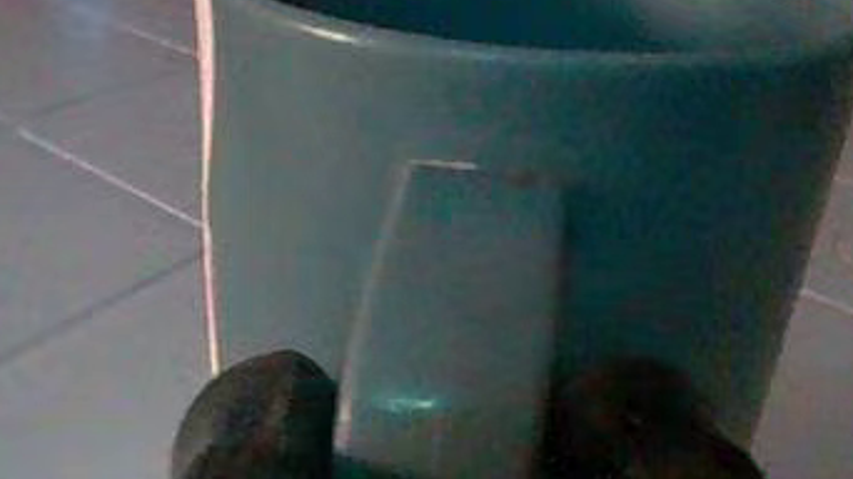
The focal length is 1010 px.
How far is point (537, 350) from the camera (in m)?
0.079
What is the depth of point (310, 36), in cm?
9.7
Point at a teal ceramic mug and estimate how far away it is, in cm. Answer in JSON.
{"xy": [512, 158], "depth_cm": 9.3}
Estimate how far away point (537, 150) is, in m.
0.093
